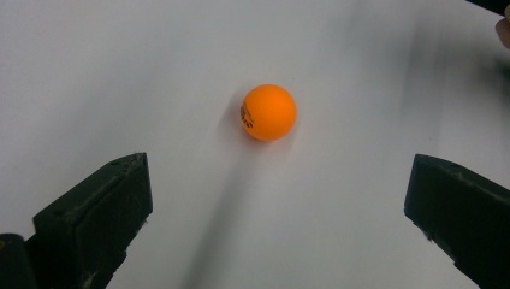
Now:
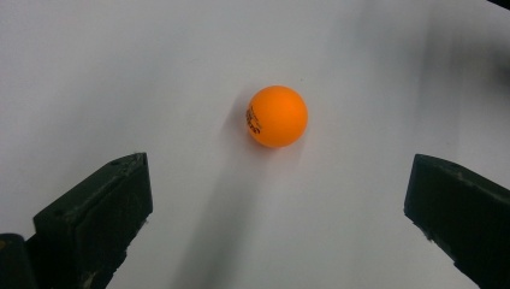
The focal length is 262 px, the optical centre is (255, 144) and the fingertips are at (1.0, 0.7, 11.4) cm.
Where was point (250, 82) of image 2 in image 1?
[244, 81]
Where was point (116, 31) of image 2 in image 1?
[120, 33]
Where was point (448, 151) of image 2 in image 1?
[430, 146]
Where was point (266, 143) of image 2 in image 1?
[258, 137]
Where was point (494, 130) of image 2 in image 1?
[475, 127]
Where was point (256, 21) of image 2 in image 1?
[251, 23]
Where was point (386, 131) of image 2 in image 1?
[373, 127]
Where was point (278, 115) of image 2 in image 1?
[270, 111]
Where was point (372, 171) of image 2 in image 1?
[359, 164]
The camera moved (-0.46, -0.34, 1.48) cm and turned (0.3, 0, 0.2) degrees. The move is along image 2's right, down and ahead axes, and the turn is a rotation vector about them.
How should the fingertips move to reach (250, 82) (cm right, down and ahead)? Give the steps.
Same point in image 1: (244, 81)
Lens distortion: small
Without the rotation = (244, 81) rotated by (-0.3, 0, -0.2) degrees = (244, 82)
Shift in x = 244 - 250 = -6 px, too small to triangulate
Depth by eye ~ 20.8 cm
Right of the camera = (x - centre x) * depth / focal length = (250 - 255) * 20.8 / 262 = -0.4 cm
Down from the camera = (y - centre y) * depth / focal length = (82 - 144) * 20.8 / 262 = -4.9 cm
Offset = (right, down, depth) - fingertips = (-0.4, -4.9, 20.8) - (1.0, 0.7, 11.4) = (-1.4, -5.6, 9.4) cm
Would closing now pinch that exact spot? no
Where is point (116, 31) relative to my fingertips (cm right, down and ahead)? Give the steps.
Same point in image 1: (120, 33)
Lens distortion: small
Without the rotation = (120, 33) rotated by (-0.3, 0, -0.2) degrees = (120, 35)
Shift in x = 120 - 116 = 4 px, too small to triangulate
Depth by eye ~ 20.4 cm
Right of the camera = (x - centre x) * depth / focal length = (116 - 255) * 20.4 / 262 = -10.8 cm
Down from the camera = (y - centre y) * depth / focal length = (31 - 144) * 20.4 / 262 = -8.8 cm
Offset = (right, down, depth) - fingertips = (-10.8, -8.8, 20.4) - (1.0, 0.7, 11.4) = (-11.8, -9.5, 9.0) cm
Would closing now pinch that exact spot? no
